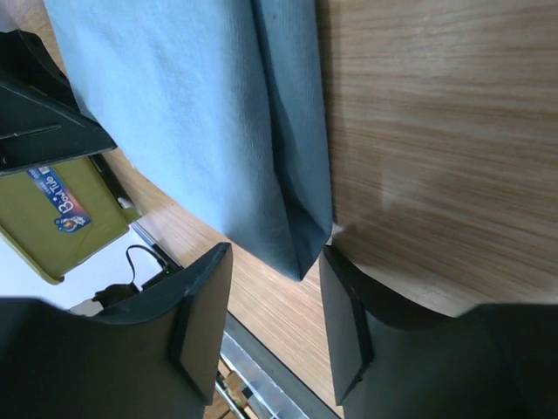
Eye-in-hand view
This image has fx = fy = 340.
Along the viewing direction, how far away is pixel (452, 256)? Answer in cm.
approximately 9.6 cm

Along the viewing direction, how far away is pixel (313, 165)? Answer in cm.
approximately 11.0 cm

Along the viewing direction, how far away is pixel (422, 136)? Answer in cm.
approximately 8.1 cm

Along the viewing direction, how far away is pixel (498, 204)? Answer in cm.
approximately 7.6 cm

